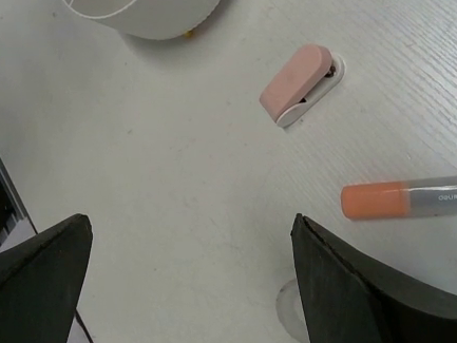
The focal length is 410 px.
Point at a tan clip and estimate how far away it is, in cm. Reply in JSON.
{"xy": [301, 84], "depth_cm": 29.0}
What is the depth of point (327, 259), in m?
0.106
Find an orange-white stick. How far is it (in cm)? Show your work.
Pixel: (445, 197)
Edges: (442, 177), (444, 215)
Apparent span = √((444 - 442)² + (215 - 177)²) = 38 px
Real span ≈ 2.5 cm
Distance = focal length · real span / apparent span = 410 · 2.5 / 38 = 27.0 cm
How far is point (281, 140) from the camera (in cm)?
33.9
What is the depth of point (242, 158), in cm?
35.9
